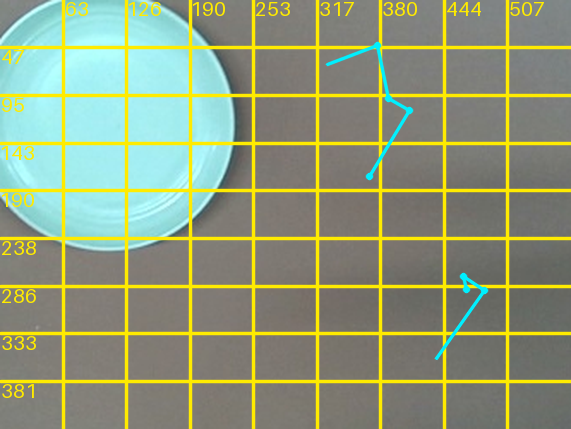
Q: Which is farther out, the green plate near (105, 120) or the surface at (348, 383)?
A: The surface at (348, 383)
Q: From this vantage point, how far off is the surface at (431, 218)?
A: 568 millimetres
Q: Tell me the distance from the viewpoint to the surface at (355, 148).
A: 546 millimetres
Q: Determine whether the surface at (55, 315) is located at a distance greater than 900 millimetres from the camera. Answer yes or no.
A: No
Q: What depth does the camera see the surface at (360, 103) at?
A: 537 millimetres
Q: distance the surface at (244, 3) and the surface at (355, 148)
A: 144 millimetres
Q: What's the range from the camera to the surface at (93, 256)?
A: 543 millimetres
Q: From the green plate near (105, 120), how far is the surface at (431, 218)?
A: 278 millimetres
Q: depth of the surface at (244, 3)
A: 508 millimetres
